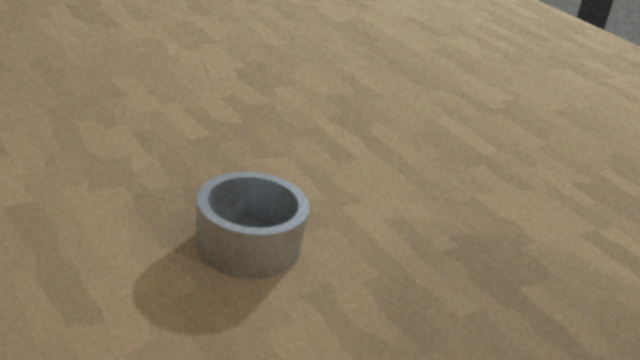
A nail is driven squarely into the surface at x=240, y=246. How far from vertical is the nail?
87 deg.
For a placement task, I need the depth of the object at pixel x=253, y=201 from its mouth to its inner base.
1.5 cm.
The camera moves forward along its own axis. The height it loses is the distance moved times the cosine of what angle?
59 deg.
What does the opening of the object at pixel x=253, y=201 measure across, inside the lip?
3.0 cm.
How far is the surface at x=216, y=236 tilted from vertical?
3 deg.
